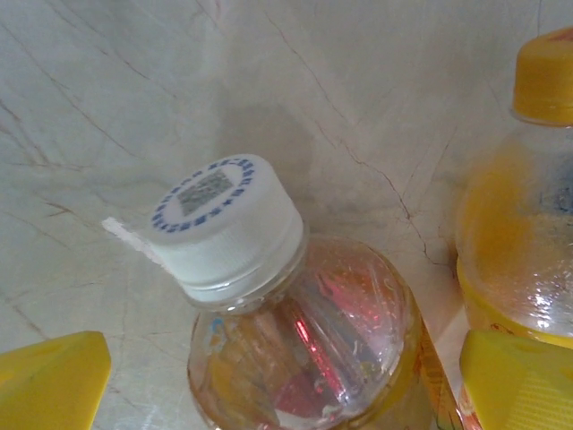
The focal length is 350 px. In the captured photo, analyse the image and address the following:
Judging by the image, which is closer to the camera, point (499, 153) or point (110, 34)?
point (110, 34)

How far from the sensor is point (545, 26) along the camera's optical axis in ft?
0.394

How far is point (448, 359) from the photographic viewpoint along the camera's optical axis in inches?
7.70

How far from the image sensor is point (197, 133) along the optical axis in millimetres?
97

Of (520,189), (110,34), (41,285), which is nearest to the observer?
(110,34)

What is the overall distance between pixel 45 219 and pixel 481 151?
0.149 m

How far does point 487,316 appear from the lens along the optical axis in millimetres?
130

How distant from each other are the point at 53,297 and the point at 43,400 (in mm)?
42

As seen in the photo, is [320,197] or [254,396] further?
[320,197]

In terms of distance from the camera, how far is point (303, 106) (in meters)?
0.103

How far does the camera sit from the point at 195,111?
0.309 ft

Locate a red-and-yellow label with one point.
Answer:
[435,376]

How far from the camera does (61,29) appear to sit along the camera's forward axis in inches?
3.03

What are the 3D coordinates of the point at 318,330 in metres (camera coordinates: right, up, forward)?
(0.009, -0.027, 0.085)

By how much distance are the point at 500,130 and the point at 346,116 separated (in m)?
0.068

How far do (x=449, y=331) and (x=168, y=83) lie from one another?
177 millimetres

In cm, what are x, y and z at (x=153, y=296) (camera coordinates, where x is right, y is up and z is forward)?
(-4.2, -2.6, 11.5)

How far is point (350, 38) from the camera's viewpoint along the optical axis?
3.91 inches
